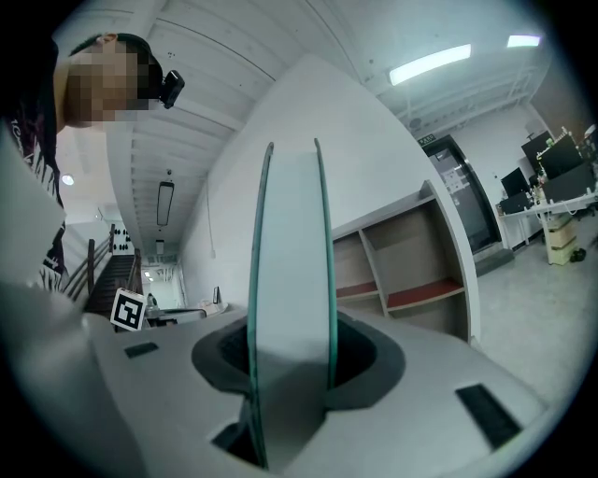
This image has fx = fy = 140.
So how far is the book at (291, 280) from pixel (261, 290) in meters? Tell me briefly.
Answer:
The vector from the book at (291, 280) to pixel (261, 290) has a length of 0.017 m.
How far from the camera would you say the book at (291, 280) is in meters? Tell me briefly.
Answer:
The depth of the book at (291, 280) is 0.074 m.
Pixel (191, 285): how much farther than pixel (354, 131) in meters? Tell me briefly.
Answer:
Behind pixel (354, 131), at a greater camera distance, sits pixel (191, 285), by 2.010 m.
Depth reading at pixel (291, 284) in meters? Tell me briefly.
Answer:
The camera sees pixel (291, 284) at a depth of 0.073 m.
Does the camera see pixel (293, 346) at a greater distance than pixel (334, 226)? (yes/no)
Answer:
no
